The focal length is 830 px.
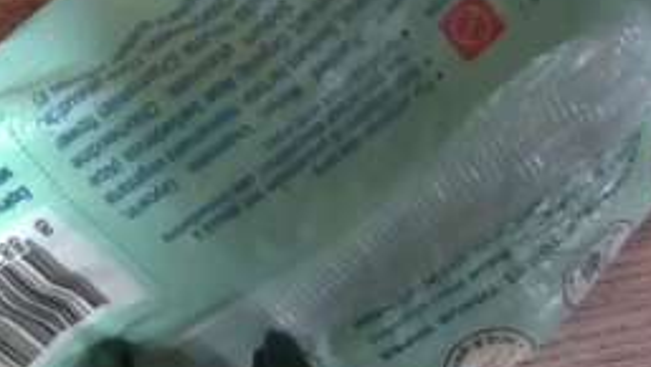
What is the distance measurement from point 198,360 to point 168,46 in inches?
1.52

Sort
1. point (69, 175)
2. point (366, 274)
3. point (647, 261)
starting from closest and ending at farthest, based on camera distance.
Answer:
point (69, 175) → point (366, 274) → point (647, 261)

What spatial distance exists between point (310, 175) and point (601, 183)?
1.82 inches

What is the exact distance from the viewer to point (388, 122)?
105mm

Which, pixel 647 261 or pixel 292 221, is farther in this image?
pixel 647 261

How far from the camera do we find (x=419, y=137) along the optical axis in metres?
0.107

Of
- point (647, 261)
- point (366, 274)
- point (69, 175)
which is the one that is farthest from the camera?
point (647, 261)

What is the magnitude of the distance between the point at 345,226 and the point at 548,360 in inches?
2.76

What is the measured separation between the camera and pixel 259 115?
0.097 metres

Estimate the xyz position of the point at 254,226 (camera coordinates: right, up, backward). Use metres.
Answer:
(-0.009, -0.005, -0.100)

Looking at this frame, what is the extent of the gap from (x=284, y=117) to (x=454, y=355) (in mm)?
44

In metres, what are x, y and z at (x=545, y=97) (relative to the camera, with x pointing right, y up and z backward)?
(0.028, 0.012, -0.113)

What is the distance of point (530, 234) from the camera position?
12.0 centimetres

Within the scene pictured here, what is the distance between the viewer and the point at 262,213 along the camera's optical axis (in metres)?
0.100

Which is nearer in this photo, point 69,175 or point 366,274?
point 69,175

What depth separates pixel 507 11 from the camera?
10.7cm

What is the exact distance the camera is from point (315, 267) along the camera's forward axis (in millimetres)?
105

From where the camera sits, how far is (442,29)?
105mm

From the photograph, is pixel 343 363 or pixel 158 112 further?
pixel 343 363

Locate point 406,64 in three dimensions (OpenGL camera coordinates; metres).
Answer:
(0.010, 0.015, -0.104)

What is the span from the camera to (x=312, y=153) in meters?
0.101

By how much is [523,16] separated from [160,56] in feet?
0.155
